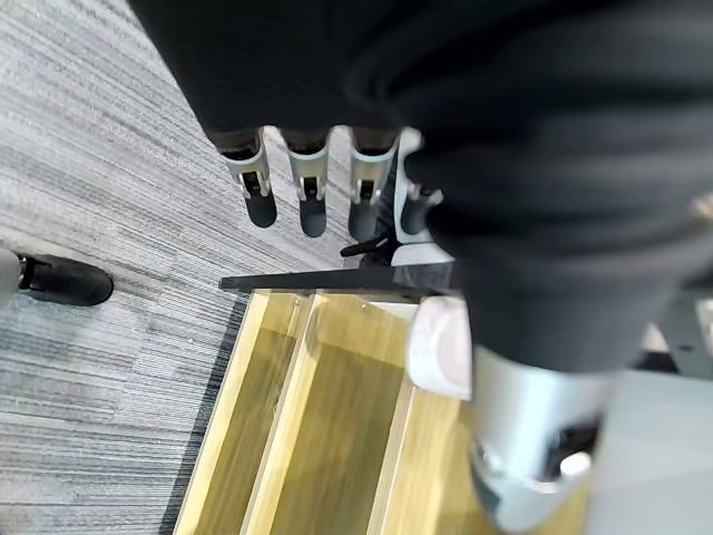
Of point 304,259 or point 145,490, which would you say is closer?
point 145,490

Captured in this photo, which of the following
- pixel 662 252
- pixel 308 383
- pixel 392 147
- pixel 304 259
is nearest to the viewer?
pixel 662 252

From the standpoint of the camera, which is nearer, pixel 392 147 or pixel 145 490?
pixel 392 147

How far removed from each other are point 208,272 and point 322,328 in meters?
0.308

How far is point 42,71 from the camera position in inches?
19.28

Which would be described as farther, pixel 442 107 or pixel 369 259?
pixel 369 259

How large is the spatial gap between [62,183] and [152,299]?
209mm

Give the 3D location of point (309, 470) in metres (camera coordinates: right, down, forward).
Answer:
(-0.074, 0.237, 0.459)

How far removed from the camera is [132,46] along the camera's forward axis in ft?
1.832

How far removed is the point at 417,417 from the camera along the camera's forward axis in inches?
13.90

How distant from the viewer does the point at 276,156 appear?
736 millimetres

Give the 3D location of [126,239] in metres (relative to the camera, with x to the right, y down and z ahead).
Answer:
(-0.387, -0.083, 0.565)

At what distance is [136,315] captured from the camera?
1.896 feet

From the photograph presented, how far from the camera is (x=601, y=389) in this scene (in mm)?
58

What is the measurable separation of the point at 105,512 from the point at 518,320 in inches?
29.66

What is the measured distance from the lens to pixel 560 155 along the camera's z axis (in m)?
0.042

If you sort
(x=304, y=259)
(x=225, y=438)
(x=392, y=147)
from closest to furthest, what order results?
(x=392, y=147) → (x=225, y=438) → (x=304, y=259)

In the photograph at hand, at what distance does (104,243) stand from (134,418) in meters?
0.288

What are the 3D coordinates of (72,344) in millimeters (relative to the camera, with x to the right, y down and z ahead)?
(-441, 82, 525)

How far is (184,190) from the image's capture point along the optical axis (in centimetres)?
61.9

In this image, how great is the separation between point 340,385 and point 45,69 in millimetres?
620

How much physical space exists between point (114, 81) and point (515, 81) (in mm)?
719

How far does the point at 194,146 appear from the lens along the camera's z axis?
62.7 cm
